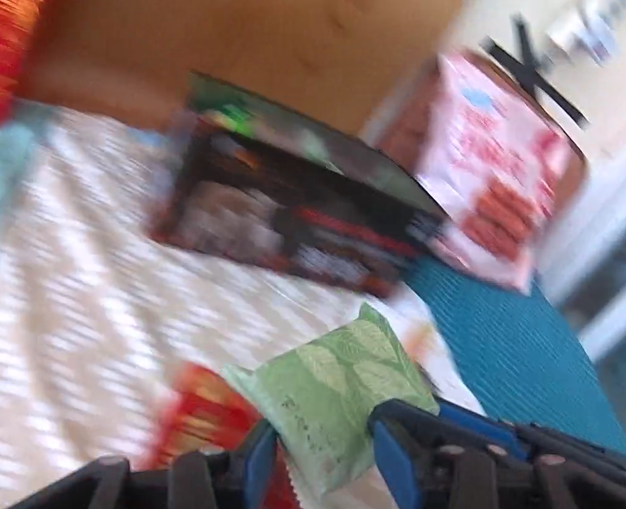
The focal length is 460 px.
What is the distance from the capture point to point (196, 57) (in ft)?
1.37

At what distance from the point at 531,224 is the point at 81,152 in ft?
1.53

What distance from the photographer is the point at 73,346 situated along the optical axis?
0.18 metres

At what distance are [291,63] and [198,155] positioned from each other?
0.25m

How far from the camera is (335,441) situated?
14.0 cm

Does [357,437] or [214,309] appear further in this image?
[214,309]

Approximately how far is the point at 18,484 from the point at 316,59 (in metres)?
0.45

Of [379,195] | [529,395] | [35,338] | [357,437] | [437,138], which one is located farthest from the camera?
[437,138]

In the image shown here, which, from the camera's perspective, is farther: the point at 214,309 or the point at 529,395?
the point at 529,395

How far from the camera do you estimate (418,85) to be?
49.6 centimetres

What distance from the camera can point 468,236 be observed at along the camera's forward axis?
0.47m

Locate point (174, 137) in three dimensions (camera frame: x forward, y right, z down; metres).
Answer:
(0.282, -0.090, -0.078)

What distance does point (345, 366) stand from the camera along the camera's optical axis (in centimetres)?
15.8

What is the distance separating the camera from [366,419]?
0.487 feet

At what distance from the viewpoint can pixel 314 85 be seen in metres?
0.47

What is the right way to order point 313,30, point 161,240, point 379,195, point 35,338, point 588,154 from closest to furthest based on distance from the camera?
point 35,338 → point 161,240 → point 379,195 → point 313,30 → point 588,154

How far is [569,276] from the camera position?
0.71m

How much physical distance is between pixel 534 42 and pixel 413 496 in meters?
0.58

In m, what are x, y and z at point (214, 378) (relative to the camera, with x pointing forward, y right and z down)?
(0.214, -0.048, 0.059)

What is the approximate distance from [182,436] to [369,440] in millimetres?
80

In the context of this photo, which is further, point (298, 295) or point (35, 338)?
point (298, 295)

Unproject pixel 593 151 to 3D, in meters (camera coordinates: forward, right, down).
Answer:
(0.644, 0.458, -0.188)

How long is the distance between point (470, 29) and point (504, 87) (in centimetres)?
8.0
